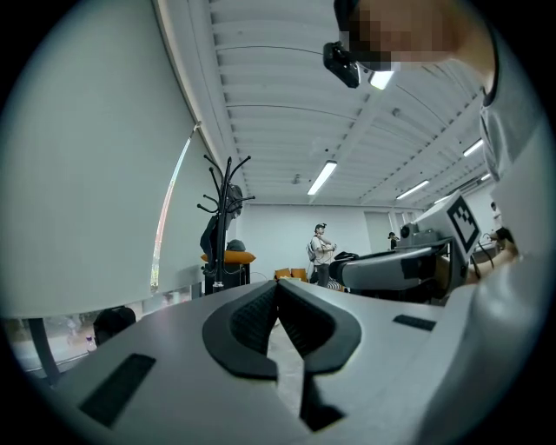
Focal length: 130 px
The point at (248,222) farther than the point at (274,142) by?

5.8 ft.

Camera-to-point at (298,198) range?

12.9 ft.

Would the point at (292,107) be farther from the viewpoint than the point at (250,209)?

No.

